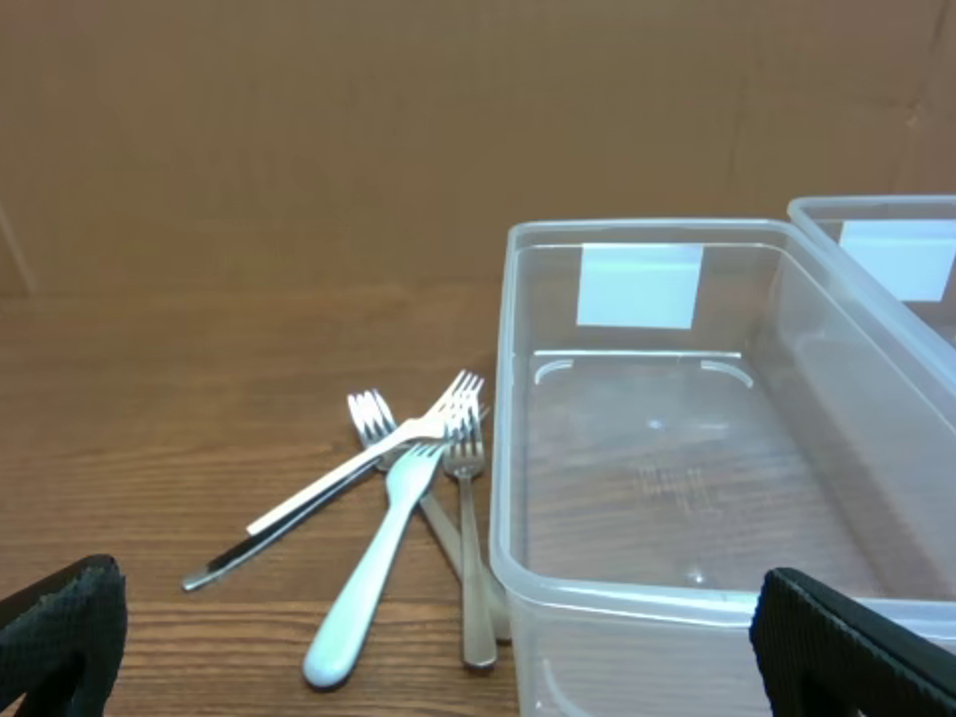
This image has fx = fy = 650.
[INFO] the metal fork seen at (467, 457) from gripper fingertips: 29 cm
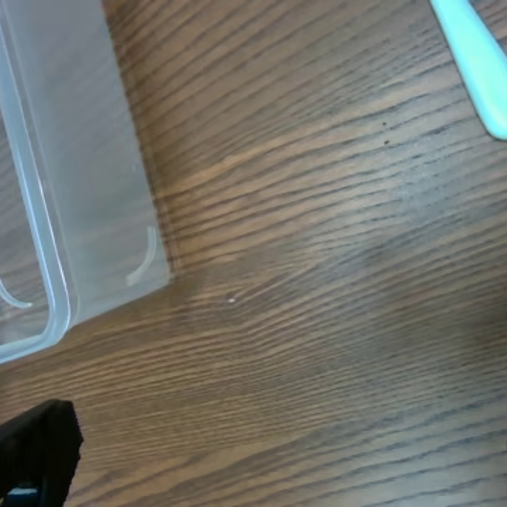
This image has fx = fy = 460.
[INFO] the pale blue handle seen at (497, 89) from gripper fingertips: 18 cm
